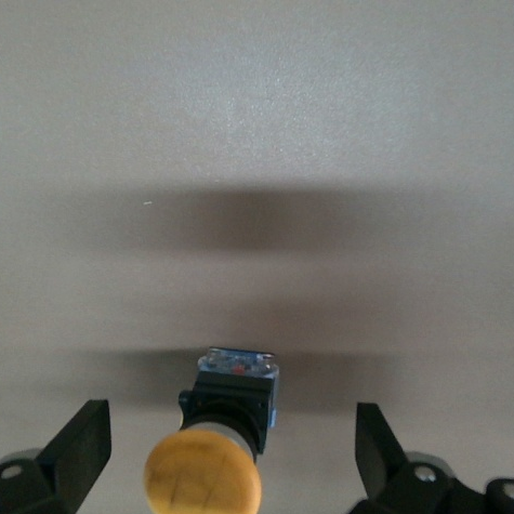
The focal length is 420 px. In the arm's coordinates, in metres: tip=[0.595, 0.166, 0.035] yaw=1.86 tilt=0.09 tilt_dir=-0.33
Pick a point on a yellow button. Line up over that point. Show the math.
Yellow button: at (207, 466)
Going straight down, the gripper lands at: (237, 413)
Gap right in the picture: about -0.005 m
Gap up in the picture: about 0.005 m (measured parallel to the ground, though from here the point appears below the landing spot)
Picture right, in the arm's axes = (cos(yaw), sin(yaw)) = (cos(1.86), sin(1.86)) = (-0.285, 0.958)
Picture up, in the arm's axes = (-sin(yaw), cos(yaw)) = (-0.958, -0.285)
Move = gap right * picture right + gap up * picture up = -0.005 * (-0.285, 0.958) + 0.005 * (-0.958, -0.285) = (-0.003, -0.006) m
Goal = tip + move = (0.595, 0.166) + (-0.003, -0.006) = (0.592, 0.160) m
Distance to move = sqrt((-0.003)^2 + (-0.006)^2) = 0.007 m
Lined up to begin with (within 0.02 m)? 0.007 < 0.02, so yes
